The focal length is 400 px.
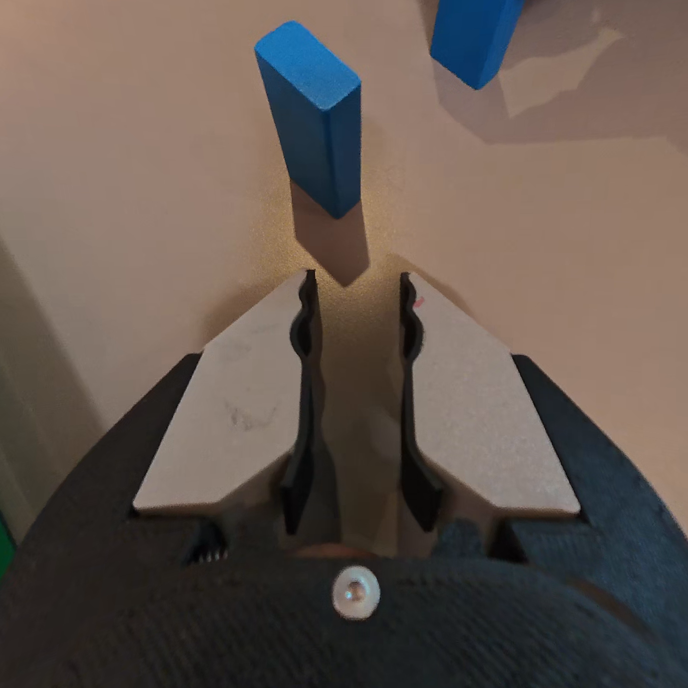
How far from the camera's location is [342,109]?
10.3 centimetres

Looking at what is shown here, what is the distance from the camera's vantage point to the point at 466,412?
0.080m

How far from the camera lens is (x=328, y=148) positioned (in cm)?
11.4

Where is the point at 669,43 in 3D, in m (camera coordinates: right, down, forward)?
(0.148, -0.137, 0.165)

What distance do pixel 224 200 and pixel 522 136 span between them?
0.420ft

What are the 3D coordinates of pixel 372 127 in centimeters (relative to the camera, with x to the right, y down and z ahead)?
(1.3, -9.3, 16.5)

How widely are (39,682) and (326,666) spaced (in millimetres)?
30

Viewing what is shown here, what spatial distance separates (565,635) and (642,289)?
0.478ft

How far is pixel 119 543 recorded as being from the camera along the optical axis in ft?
0.205

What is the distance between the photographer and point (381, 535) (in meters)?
0.140

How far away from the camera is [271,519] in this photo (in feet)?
0.247

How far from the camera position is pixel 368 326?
15.2 centimetres

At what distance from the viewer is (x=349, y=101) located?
103mm

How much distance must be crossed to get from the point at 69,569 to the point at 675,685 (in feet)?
0.245

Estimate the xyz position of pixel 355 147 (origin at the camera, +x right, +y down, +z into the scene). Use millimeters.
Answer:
(4, -63, 124)

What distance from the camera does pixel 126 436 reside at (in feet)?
0.254
